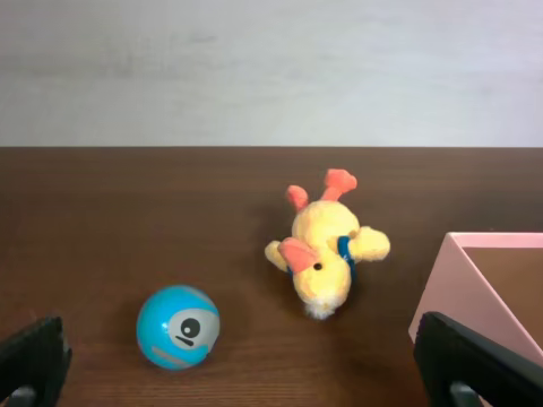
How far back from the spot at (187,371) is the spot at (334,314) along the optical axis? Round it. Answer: Depth difference is 6cm.
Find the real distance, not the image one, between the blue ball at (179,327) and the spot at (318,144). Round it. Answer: Roughly 46cm.
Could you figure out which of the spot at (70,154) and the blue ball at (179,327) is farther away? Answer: The spot at (70,154).
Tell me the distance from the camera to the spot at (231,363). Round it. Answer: That's 27cm.
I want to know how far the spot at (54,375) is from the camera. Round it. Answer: About 9cm.
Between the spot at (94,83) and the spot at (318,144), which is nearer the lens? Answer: The spot at (94,83).
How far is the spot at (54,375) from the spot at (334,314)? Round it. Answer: Roughly 27cm.
